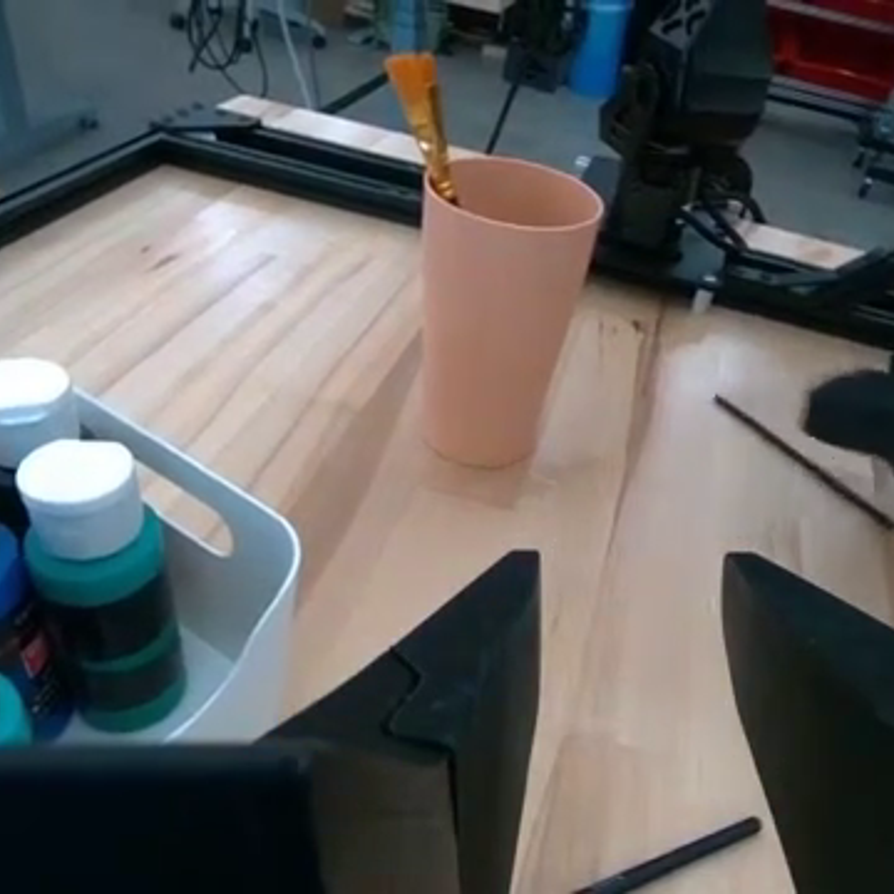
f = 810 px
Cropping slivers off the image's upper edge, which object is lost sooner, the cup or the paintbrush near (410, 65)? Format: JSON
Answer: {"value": "the paintbrush"}
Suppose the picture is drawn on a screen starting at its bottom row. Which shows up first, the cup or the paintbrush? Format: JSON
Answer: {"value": "the cup"}
